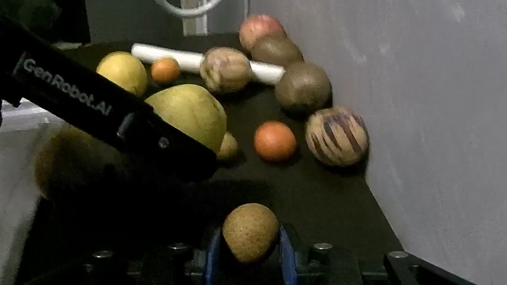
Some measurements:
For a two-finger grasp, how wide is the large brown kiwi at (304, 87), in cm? 5.0 centimeters.
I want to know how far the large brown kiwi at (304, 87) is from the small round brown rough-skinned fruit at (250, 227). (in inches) 8.5 inches.
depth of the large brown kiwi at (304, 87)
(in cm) 32.9 centimeters.
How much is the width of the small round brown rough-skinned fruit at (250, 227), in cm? 2.3 centimeters.
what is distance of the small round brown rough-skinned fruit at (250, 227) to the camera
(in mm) 138 millimeters.
